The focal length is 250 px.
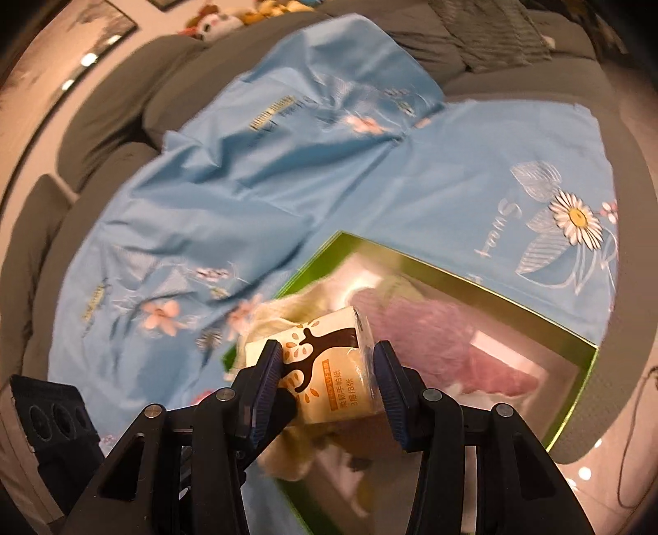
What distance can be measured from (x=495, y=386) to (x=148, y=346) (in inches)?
21.23

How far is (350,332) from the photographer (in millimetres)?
118

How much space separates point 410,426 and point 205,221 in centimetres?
41.9

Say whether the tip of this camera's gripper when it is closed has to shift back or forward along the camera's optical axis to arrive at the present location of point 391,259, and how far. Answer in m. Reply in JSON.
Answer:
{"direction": "forward", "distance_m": 0.110}

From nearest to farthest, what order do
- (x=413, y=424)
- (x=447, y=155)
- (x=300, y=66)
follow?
(x=413, y=424) → (x=447, y=155) → (x=300, y=66)

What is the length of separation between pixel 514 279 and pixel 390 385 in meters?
0.192

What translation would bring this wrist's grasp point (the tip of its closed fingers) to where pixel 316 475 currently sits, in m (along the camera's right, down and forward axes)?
(-0.011, 0.137, 0.049)

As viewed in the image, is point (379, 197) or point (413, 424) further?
point (379, 197)

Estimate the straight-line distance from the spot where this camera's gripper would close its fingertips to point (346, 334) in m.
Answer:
0.018

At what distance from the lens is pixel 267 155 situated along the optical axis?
0.417 m

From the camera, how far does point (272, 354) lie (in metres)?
0.107

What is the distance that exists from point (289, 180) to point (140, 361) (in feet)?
1.571

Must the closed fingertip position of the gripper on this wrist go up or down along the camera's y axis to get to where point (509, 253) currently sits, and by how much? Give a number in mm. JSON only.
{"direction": "up", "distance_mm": 65}

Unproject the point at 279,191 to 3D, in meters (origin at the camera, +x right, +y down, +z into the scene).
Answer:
(-0.092, -0.176, 0.468)

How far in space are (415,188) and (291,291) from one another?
0.810 feet

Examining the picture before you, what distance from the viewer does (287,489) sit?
0.456 ft

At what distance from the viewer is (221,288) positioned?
42.4cm

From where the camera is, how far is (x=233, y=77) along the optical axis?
18.37 inches

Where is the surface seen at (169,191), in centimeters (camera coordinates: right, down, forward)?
(-29.7, -17.0, 39.0)

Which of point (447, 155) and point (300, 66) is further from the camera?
point (300, 66)

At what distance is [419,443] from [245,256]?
41.2 centimetres

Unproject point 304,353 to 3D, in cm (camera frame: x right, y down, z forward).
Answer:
(-1.1, 3.5, 12.1)

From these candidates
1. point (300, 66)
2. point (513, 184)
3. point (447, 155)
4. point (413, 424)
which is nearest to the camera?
point (413, 424)

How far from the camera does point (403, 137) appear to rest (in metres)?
0.492

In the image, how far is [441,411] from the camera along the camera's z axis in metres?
0.066

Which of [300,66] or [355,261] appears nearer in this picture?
[355,261]

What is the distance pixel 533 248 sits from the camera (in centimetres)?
19.1
